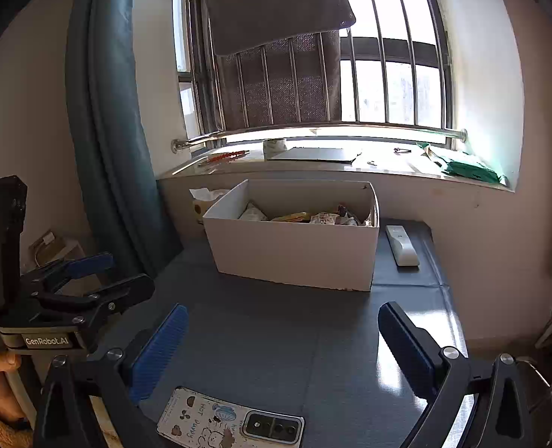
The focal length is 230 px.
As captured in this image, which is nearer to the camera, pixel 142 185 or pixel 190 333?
pixel 190 333

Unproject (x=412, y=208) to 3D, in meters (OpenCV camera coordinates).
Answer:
(0.352, -0.045, 0.523)

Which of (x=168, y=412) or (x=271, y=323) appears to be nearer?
(x=168, y=412)

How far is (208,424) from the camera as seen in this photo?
0.564 feet

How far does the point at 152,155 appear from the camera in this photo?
2.590 feet

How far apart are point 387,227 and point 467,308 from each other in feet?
1.708

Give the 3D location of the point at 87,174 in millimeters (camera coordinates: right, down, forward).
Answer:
(-667, -189, 603)

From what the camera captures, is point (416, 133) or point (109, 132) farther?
point (416, 133)

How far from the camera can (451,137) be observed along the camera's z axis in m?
0.732

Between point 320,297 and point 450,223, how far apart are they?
1.459 ft

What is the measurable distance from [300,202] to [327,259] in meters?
0.216

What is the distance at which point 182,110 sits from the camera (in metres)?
0.919

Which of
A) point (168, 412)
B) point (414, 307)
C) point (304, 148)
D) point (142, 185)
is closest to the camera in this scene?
point (168, 412)

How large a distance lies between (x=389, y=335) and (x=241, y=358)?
0.237 m

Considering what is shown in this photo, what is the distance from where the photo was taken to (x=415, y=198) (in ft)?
1.672

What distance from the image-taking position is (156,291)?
1.309 feet

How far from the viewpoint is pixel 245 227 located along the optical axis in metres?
0.359

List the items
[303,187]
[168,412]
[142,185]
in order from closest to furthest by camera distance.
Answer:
[168,412]
[303,187]
[142,185]

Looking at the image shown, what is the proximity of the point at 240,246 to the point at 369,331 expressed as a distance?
0.800ft

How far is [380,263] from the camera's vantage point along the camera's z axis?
401mm

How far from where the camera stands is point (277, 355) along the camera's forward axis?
26.6 cm

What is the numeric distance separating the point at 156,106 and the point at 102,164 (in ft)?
1.104

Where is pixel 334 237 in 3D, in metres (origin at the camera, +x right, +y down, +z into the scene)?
(0.082, 0.018, 0.317)
